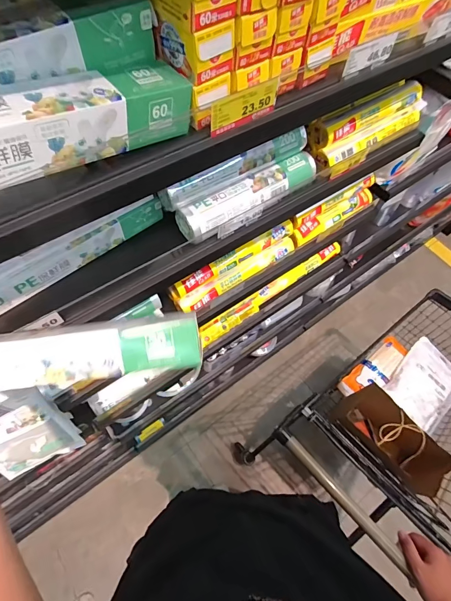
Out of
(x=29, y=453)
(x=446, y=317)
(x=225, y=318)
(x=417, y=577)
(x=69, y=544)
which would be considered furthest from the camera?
(x=69, y=544)

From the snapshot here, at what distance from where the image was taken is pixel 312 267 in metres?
1.073

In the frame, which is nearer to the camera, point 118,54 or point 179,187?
point 118,54

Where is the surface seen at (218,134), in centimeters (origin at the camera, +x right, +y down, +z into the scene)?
(-0.8, -18.6, 38.5)

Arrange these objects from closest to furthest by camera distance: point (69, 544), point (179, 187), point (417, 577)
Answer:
1. point (179, 187)
2. point (417, 577)
3. point (69, 544)

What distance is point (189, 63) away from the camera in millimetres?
334

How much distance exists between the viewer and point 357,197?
857mm

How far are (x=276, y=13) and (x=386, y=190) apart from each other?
0.670 m

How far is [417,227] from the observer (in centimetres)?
156.6

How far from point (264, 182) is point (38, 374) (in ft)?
1.378

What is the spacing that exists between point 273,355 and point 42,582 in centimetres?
125.6

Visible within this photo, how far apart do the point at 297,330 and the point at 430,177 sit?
80.2 cm

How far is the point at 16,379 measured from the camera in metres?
0.324

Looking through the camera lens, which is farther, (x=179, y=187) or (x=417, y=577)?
(x=417, y=577)

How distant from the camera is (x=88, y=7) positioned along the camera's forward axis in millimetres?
299

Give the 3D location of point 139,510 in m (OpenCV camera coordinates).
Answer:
(-0.346, 0.850, 1.394)

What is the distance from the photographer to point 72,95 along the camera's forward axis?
291mm

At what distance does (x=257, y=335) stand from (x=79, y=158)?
98.6 cm

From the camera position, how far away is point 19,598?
0.336 m

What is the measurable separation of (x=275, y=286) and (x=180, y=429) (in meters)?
0.878

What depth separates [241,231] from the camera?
0.586 m

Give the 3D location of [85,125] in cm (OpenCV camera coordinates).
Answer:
(-12.1, -15.1, 29.7)

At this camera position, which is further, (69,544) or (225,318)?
(69,544)
